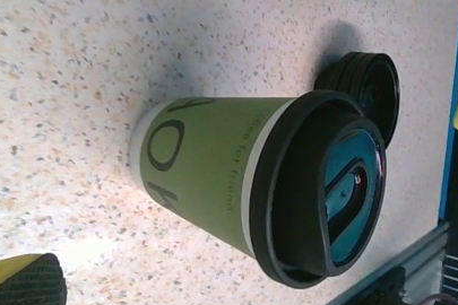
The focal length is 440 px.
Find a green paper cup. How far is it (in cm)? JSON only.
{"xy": [281, 176], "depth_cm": 17.1}
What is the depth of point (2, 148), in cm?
19.2
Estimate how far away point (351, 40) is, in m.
0.422
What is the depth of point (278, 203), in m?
0.172
